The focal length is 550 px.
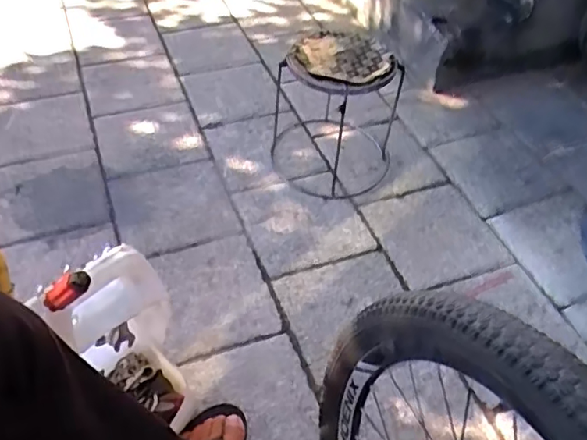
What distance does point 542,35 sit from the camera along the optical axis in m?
1.540

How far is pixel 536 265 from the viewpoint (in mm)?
1114

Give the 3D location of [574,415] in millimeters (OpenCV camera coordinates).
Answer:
(176, 122, 343)

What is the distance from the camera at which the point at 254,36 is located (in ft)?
5.901

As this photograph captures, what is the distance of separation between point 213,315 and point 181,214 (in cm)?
24.6

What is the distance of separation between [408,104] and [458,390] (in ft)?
2.677

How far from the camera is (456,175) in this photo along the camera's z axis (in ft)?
4.213

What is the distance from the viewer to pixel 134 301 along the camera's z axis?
65.6 centimetres

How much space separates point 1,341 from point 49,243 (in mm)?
722

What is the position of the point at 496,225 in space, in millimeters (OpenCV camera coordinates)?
(437, 13, 1183)

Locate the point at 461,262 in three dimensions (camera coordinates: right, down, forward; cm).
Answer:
(33.7, 8.5, 109.8)

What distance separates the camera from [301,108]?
1370 mm

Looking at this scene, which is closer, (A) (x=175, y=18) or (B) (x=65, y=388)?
(B) (x=65, y=388)

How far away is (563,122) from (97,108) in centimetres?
120.5

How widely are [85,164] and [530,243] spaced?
993 mm

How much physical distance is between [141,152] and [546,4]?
1124 millimetres

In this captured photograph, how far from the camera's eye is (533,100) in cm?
152.4

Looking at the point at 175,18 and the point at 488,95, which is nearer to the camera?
the point at 488,95

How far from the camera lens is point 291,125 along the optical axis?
1362 mm

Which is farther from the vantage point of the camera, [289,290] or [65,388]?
[289,290]

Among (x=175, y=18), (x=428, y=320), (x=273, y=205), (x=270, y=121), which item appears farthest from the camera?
(x=175, y=18)

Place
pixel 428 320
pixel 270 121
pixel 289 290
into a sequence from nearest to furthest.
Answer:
pixel 428 320 < pixel 289 290 < pixel 270 121

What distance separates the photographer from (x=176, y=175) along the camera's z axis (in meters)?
1.219
